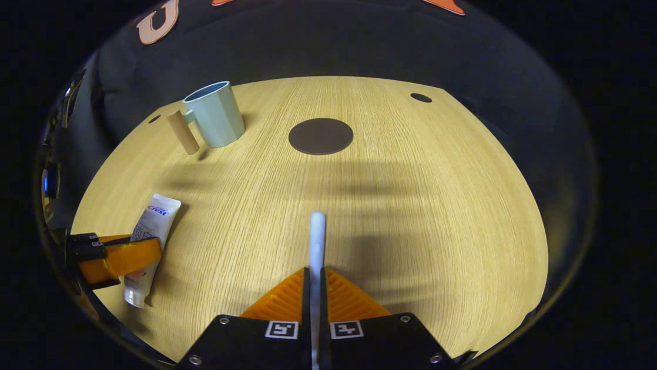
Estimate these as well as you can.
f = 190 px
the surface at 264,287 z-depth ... 127 millimeters
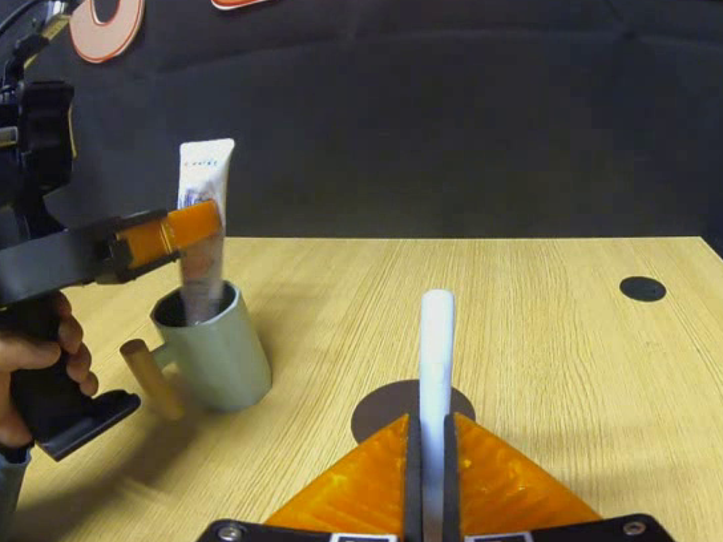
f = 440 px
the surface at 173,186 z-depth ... 626 millimeters
